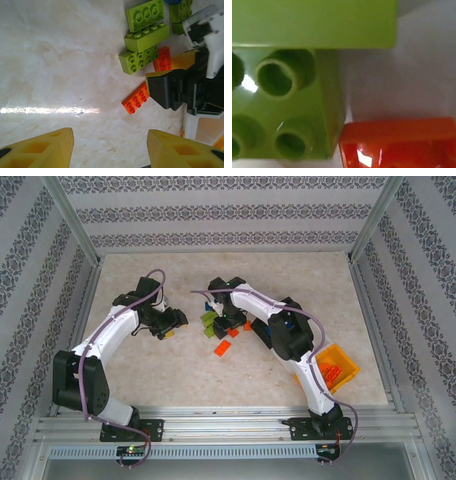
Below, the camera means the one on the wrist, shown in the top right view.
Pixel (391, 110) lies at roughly eight centimetres from the camera.
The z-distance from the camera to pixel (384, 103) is eight centimetres.
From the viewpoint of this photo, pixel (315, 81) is six centimetres away.
